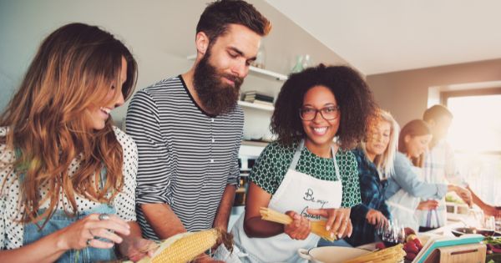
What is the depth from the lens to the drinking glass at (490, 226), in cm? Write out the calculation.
Edges: (489, 216), (491, 235)
Physical span across the view: about 11.1 cm
Span in the image = sqrt((491 - 489)^2 + (235 - 216)^2) = 19 px
Focal length: about 340 px
Distance = focal length * physical span / span in the image = 340 * 11.1 / 19 = 198.6 cm
